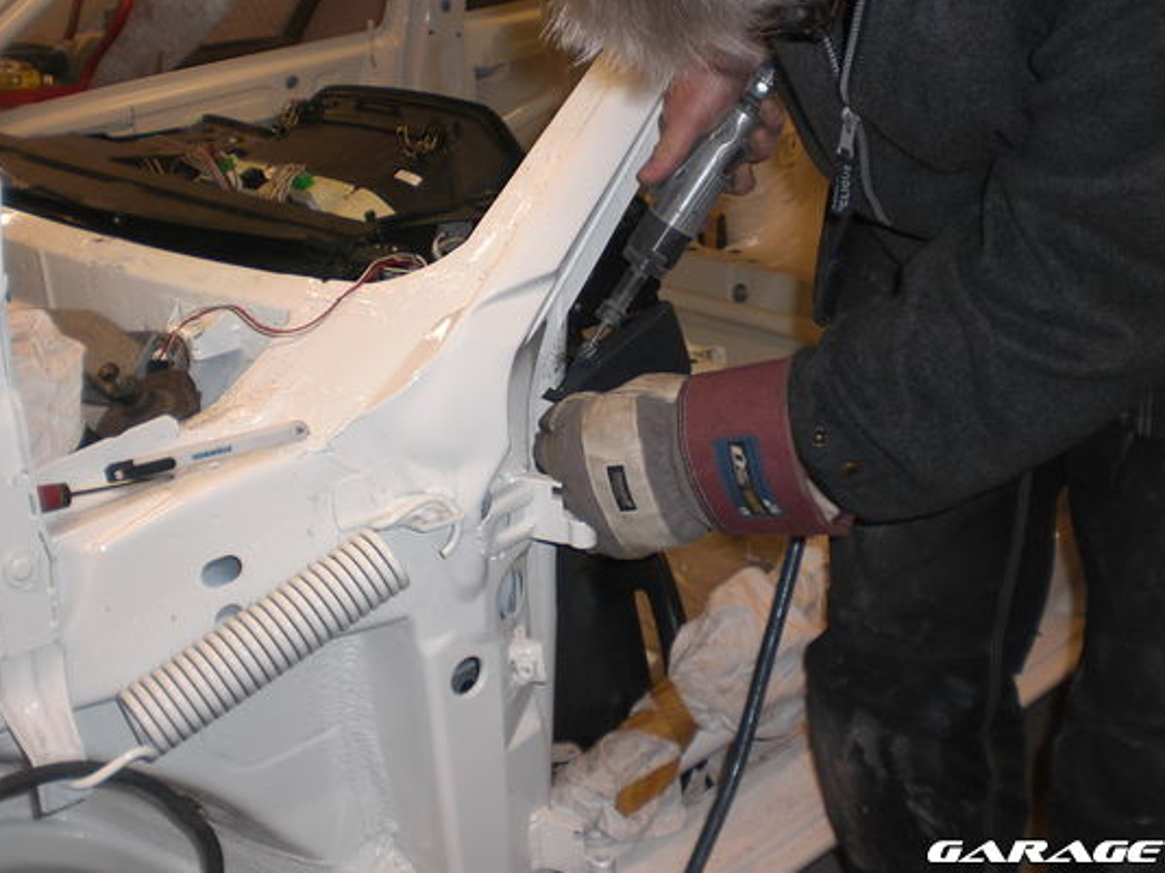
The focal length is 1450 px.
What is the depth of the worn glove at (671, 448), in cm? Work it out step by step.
Endpoints: (537, 468), (793, 436)
True size ≈ 16.2 cm
Size in the image = √((793 − 537)² + (468 − 436)²) = 258 px
Distance from the camera = focal length × true size / size in the image = 1450 × 16.2 / 258 = 91.0 cm
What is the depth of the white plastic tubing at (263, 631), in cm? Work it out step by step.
Endpoints: (132, 732), (393, 552)
True size ≈ 18.2 cm
Size in the image = √((393 − 132)² + (732 − 552)²) = 317 px
Distance from the camera = focal length × true size / size in the image = 1450 × 18.2 / 317 = 83.2 cm
